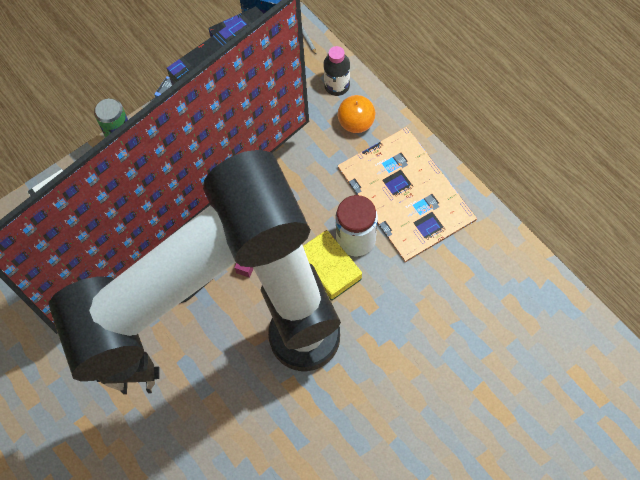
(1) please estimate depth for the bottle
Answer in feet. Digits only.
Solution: 5.5
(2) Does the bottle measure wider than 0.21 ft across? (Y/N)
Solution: N
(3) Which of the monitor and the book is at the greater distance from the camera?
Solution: book
